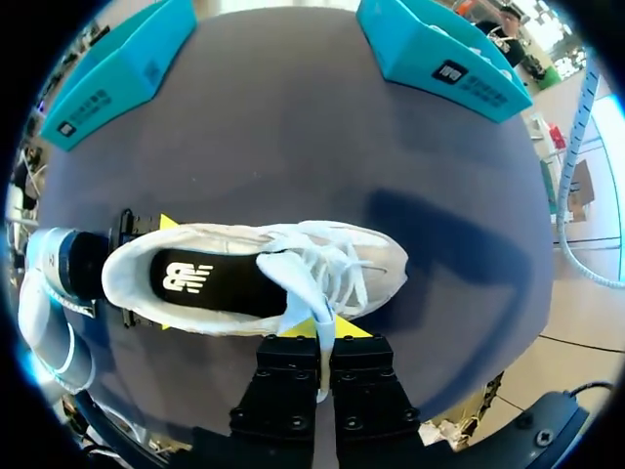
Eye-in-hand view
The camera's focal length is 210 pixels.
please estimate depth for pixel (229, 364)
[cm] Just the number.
20
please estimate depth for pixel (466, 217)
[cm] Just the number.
28
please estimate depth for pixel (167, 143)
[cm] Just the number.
20
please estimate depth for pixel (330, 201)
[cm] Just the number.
24
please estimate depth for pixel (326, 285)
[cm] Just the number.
13
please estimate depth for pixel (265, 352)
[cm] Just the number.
7
